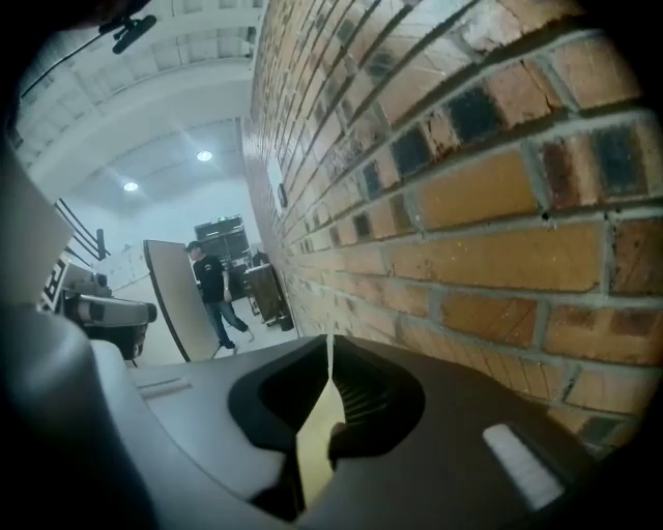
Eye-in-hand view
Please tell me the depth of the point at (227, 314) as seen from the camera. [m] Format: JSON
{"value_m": 2.22}
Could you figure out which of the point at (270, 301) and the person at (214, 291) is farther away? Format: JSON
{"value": "point at (270, 301)"}
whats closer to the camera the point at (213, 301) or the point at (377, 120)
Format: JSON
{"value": "point at (377, 120)"}
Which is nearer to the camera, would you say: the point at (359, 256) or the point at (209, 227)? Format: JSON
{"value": "point at (359, 256)"}
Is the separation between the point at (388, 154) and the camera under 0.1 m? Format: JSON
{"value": false}
